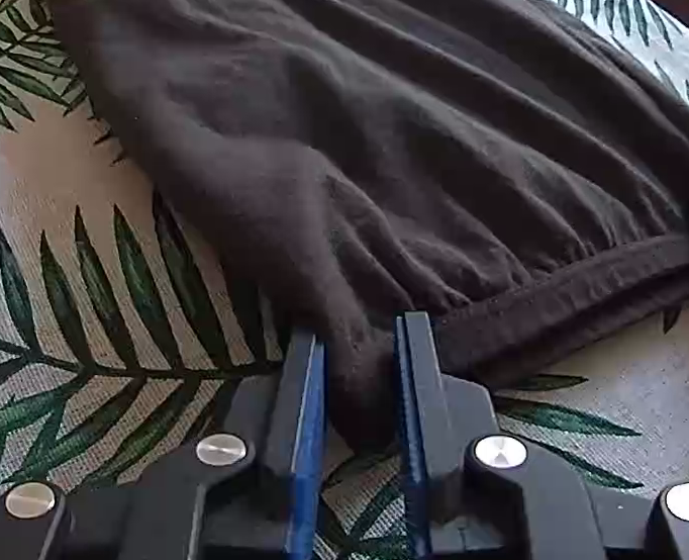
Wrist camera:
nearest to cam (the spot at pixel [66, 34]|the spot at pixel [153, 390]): the spot at pixel [153, 390]
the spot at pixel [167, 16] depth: 18.0 cm
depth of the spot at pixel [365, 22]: 19.7 cm
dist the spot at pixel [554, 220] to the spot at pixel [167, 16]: 13.4 cm
